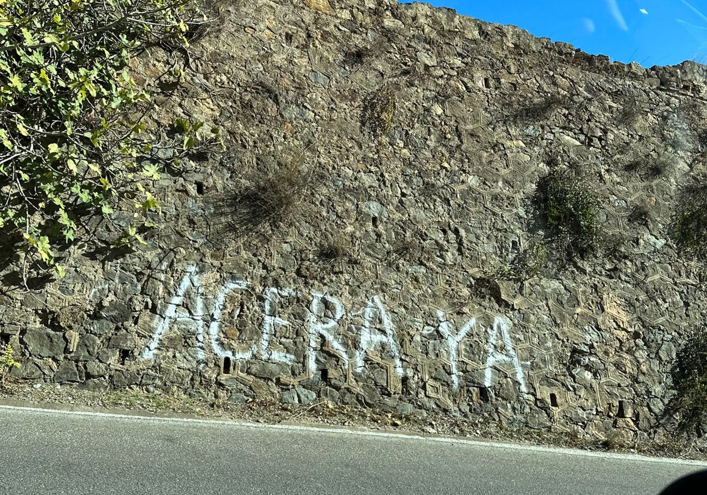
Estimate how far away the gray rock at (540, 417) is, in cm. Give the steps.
Edges: (526, 422), (551, 422)
Real size ≈ 29.1 cm
Size in pixels = 551 - 526 = 25 px
Focal length ≈ 530 px
Distance = focal length × real size / size in pixels = 530 × 29.1 / 25 = 616.9 cm
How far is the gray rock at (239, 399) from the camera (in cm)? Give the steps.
Edges: (228, 398), (251, 399)
Real size ≈ 23.1 cm
Size in pixels = √((251 - 228)² + (399 - 398)²) = 23 px
Distance = focal length × real size / size in pixels = 530 × 23.1 / 23 = 532.3 cm
